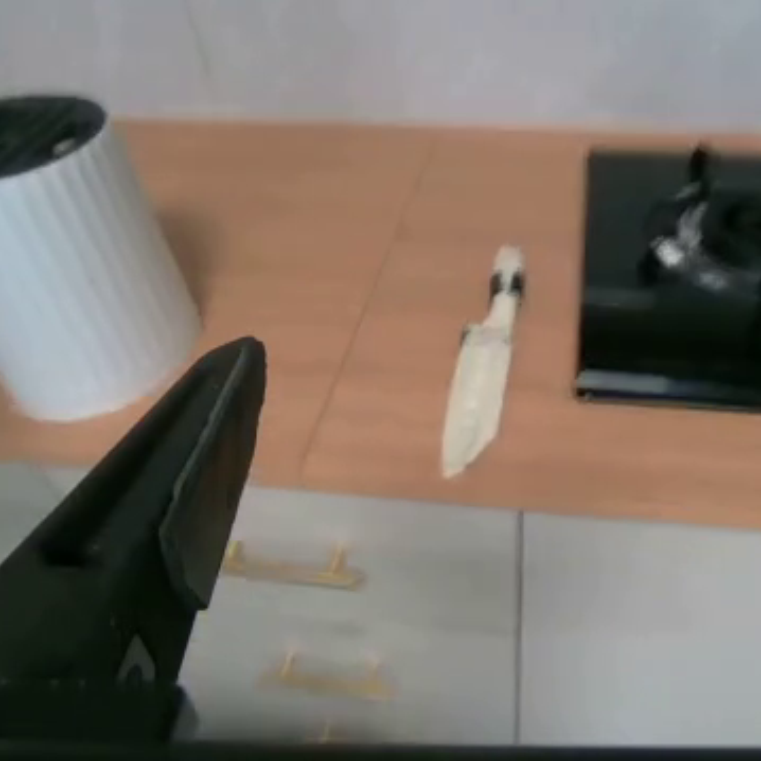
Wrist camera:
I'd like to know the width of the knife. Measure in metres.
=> approx. 0.043 metres
